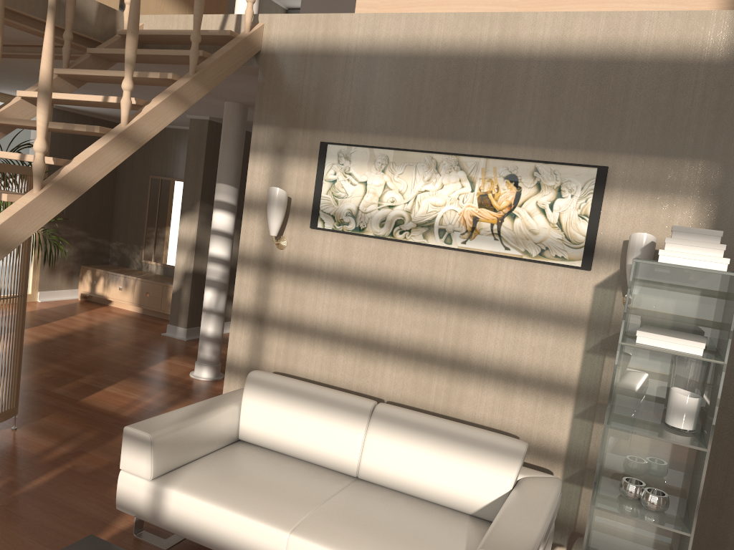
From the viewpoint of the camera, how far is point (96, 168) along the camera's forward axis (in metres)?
2.80

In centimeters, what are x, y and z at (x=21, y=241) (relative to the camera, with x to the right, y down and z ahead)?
(-137, -13, 253)

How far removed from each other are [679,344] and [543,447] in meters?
1.03

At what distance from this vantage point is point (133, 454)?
9.05ft

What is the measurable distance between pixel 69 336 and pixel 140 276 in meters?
1.71

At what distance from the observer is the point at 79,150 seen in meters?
8.07

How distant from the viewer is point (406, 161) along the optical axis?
336 cm

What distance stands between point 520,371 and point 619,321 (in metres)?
0.53

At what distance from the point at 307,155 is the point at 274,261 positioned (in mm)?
642

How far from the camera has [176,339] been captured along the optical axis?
689cm

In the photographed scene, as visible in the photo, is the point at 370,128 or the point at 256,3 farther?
the point at 256,3

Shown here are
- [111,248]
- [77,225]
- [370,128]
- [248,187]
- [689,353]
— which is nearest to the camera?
[689,353]

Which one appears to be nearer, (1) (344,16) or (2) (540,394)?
(2) (540,394)

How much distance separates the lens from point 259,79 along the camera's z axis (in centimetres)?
374

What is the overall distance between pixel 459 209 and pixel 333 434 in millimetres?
1283

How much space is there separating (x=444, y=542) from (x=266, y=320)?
1750mm

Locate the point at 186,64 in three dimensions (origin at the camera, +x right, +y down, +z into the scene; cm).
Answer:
(-105, -122, 369)

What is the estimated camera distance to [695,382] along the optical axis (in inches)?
94.6

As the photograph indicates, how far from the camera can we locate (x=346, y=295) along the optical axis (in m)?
3.55

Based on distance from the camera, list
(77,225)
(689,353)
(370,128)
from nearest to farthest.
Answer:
(689,353) < (370,128) < (77,225)

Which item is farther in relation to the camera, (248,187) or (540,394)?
(248,187)

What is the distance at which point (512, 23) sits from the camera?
311 cm

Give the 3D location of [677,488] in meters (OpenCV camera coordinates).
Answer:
(1.28, 0.88, 2.63)
